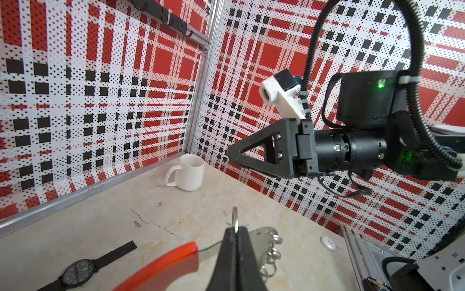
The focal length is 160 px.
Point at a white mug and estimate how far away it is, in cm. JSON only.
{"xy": [189, 173], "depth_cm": 51.7}
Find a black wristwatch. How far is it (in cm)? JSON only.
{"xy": [78, 273], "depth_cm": 27.7}
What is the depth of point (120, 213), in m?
0.401
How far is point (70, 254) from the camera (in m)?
0.303
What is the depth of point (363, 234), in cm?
62.8
